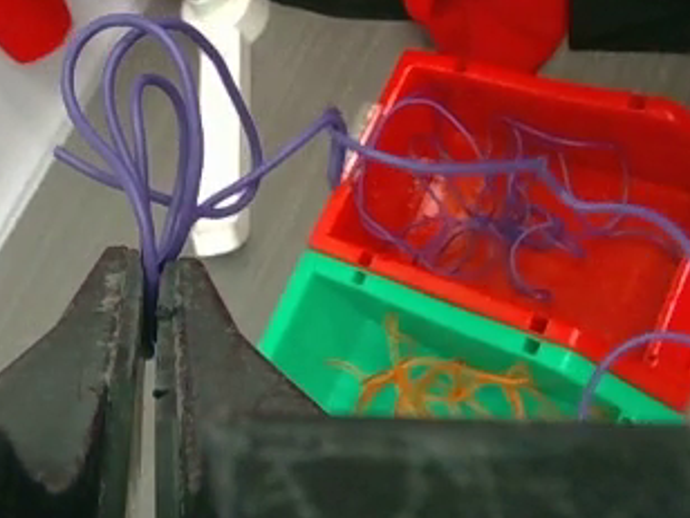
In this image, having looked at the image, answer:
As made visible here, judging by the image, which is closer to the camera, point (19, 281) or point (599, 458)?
point (599, 458)

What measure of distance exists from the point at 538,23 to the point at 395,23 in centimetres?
9.6

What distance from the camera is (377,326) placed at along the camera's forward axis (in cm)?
52.4

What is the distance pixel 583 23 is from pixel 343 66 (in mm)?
150

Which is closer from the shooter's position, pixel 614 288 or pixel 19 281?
pixel 614 288

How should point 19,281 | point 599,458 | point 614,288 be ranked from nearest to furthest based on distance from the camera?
1. point 599,458
2. point 614,288
3. point 19,281

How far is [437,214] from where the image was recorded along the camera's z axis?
1.851 feet

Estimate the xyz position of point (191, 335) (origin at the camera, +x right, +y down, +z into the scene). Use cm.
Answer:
(-1.7, 0.8, 10.6)

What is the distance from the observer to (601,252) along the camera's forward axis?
0.53 meters

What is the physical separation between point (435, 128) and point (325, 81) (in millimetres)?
110

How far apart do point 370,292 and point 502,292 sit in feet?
0.29

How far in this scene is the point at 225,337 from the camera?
0.352ft

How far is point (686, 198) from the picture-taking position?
1.707ft

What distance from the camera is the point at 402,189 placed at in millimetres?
551

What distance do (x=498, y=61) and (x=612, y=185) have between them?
0.10 metres

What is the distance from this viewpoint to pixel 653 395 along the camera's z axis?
456 millimetres

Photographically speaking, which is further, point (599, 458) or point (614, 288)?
point (614, 288)

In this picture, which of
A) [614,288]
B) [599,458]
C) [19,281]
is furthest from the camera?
[19,281]

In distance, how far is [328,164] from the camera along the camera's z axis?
0.61 m

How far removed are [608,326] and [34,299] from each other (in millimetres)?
377

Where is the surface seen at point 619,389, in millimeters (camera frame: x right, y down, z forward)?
(114, 54, 450)

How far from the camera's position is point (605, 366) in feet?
1.46

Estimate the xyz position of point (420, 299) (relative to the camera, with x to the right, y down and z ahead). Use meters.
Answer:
(0.033, 0.018, 0.472)
